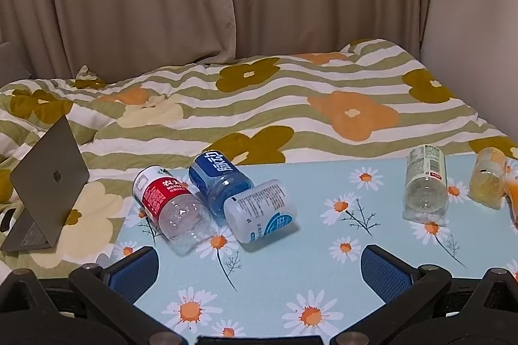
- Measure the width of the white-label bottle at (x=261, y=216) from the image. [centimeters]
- 7.9 cm.
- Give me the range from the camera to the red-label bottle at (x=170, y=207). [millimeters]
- 362 mm.
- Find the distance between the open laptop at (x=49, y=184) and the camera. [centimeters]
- 62.0 cm.
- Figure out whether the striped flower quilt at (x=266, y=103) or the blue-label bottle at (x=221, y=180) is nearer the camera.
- The blue-label bottle.
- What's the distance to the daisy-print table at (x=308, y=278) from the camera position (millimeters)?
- 340 mm.
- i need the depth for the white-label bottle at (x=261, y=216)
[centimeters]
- 35.5 cm.
